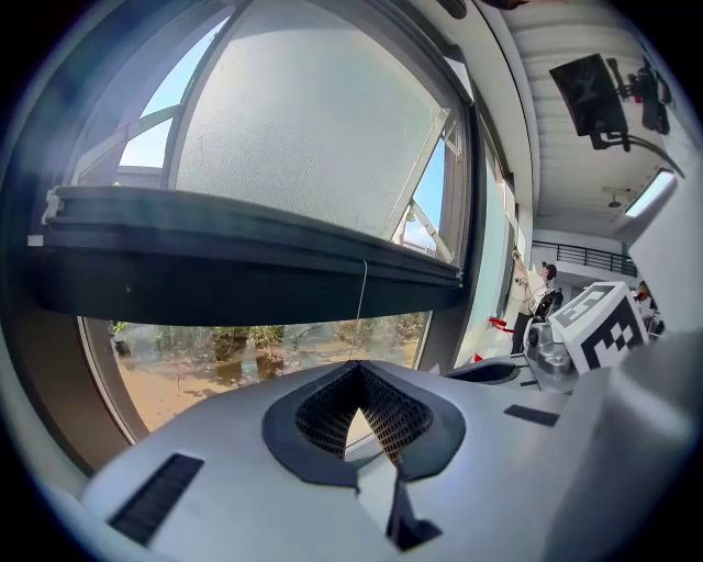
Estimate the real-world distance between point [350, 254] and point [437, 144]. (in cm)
70.4 centimeters

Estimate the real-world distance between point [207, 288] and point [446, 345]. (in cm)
63.5 centimeters

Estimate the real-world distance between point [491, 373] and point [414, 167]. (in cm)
73.1 centimeters

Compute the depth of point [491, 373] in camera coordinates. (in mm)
128 millimeters

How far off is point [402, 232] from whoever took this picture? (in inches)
26.4 inches

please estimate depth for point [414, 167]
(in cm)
58.4 centimeters

